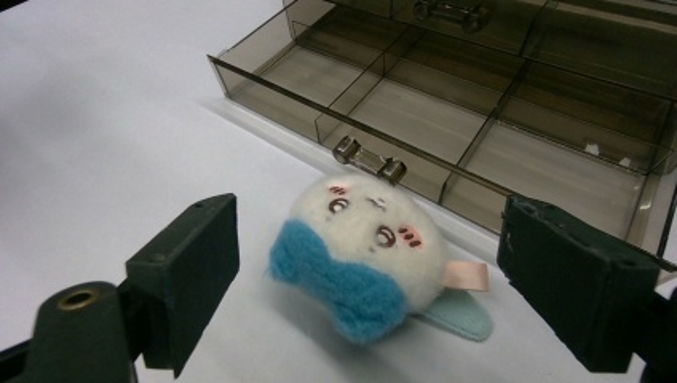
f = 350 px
Depth check: which is nearer the camera, the surface at (x=476, y=99) or the surface at (x=217, y=34)? Use a full sentence. Answer: The nearer to the camera, of the surface at (x=476, y=99) and the surface at (x=217, y=34), is the surface at (x=476, y=99).
Depth check: which is nearer the camera, the surface at (x=308, y=300) or the surface at (x=130, y=193)? Use a full sentence. Answer: The nearer to the camera, of the surface at (x=308, y=300) and the surface at (x=130, y=193), is the surface at (x=308, y=300).
Depth check: which is nearer the camera, the surface at (x=423, y=24) or the surface at (x=399, y=307)? Use a full sentence. Answer: The nearer to the camera, of the surface at (x=423, y=24) and the surface at (x=399, y=307), is the surface at (x=399, y=307).
Estimate the camera's range to the surface at (x=462, y=310). (in centimeters) Use a full sentence. Answer: The distance between the lens and the surface at (x=462, y=310) is 13.3 cm.
how far between the surface at (x=130, y=193) and the surface at (x=462, y=310)
(in centimeters) Use a full sentence. Answer: Between the surface at (x=130, y=193) and the surface at (x=462, y=310), the distance is 17.0 cm.
